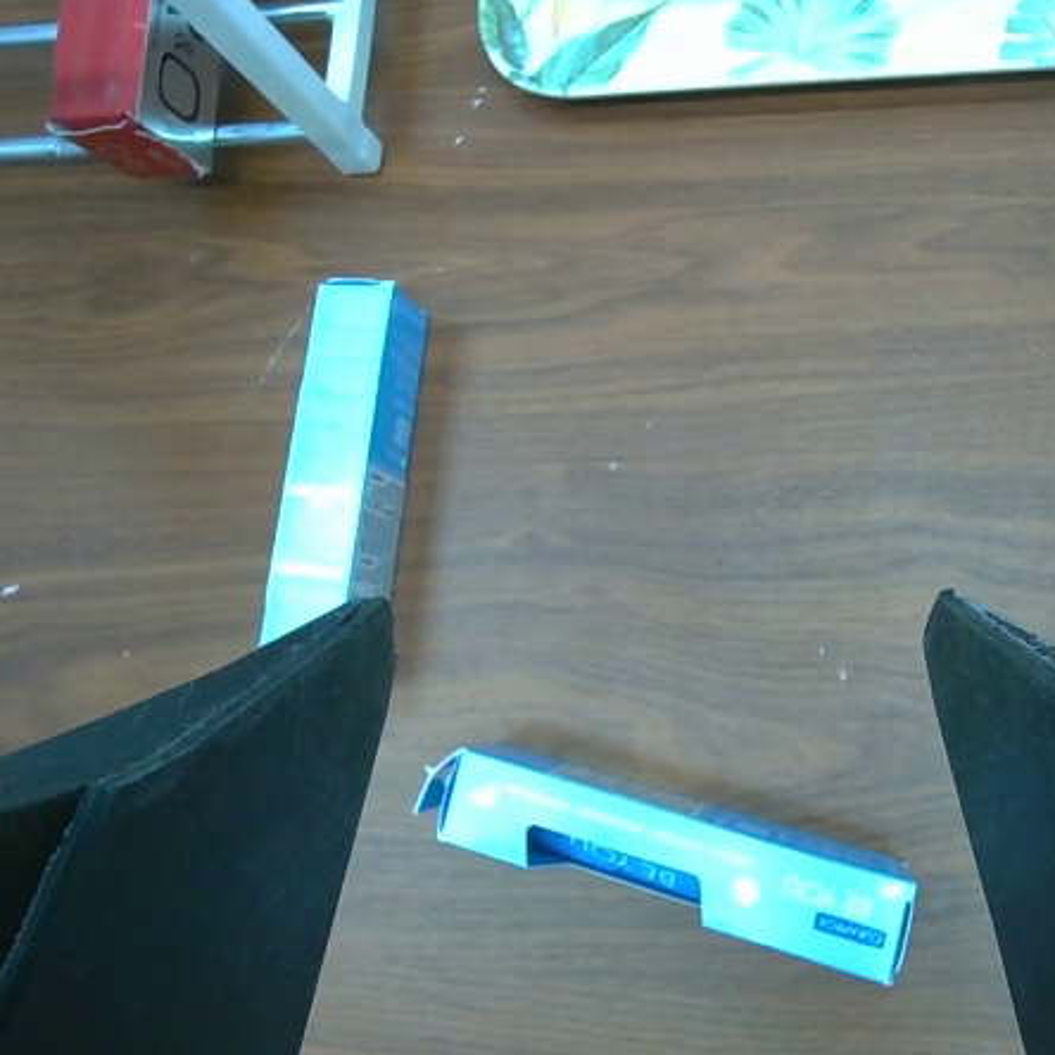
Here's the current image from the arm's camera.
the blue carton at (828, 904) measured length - 16.9 cm
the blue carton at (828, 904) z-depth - 29.8 cm
